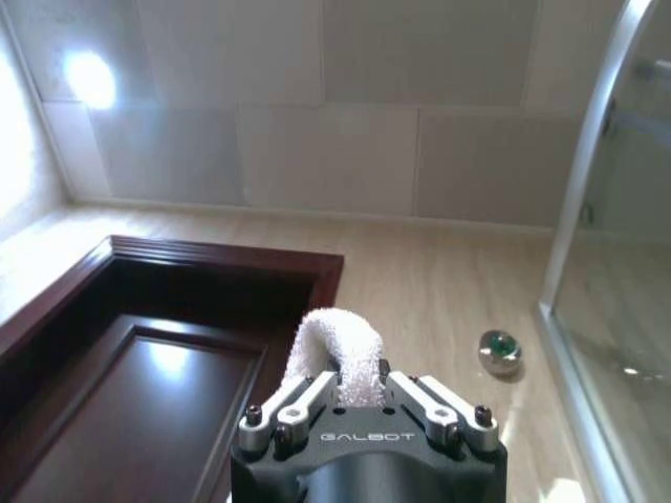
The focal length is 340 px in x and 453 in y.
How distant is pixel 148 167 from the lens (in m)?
1.296

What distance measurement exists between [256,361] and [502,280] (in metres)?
0.712

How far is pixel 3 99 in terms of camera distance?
117.2cm

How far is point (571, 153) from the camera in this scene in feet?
3.251

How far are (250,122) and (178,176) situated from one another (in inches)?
14.01

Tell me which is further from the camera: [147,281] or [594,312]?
[147,281]

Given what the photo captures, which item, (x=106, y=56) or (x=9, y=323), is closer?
(x=9, y=323)

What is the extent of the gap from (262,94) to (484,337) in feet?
2.826

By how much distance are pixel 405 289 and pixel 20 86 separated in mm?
1459

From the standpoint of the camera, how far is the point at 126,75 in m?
1.167

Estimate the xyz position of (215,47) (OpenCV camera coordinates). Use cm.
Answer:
(-39.4, -50.4, 107.6)

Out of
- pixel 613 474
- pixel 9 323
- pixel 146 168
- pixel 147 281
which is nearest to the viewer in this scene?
pixel 613 474

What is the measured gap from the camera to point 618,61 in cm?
59.9

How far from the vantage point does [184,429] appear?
2.602ft

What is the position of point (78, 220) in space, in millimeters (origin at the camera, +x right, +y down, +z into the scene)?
(-1014, -109, 1306)

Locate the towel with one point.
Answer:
(338, 351)

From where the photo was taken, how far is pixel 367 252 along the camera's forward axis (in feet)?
3.531

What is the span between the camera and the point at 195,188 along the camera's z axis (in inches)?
50.90
